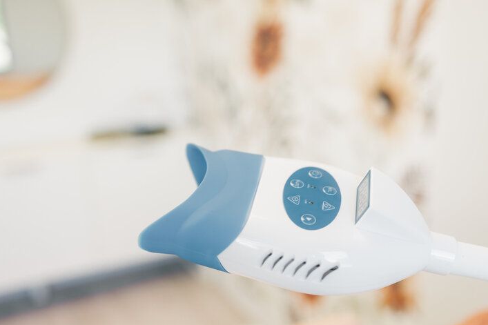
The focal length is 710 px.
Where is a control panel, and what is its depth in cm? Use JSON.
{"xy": [311, 198], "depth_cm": 48.6}
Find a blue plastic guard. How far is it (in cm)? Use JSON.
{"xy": [208, 208], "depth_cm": 47.1}
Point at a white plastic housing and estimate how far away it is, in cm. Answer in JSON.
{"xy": [332, 244], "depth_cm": 47.1}
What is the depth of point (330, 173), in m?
0.511
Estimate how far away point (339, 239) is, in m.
0.473
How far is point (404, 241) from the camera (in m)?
0.479
